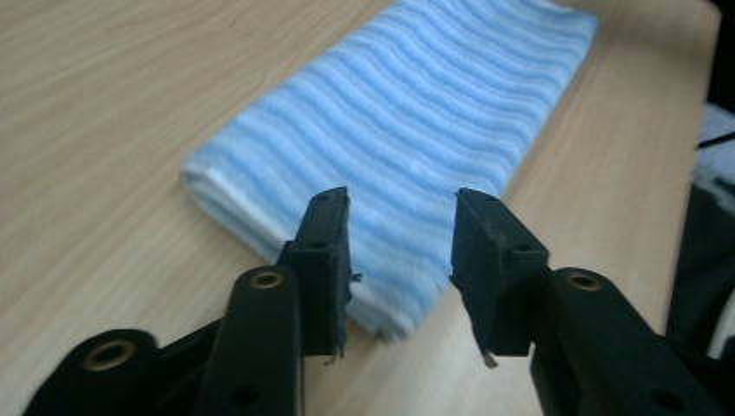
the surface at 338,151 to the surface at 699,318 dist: 0.22m.
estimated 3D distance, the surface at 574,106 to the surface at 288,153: 0.20m.
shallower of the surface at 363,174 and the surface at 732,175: The surface at 363,174.
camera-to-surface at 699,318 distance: 0.20m.
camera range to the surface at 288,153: 0.18m.
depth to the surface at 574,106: 0.26m.
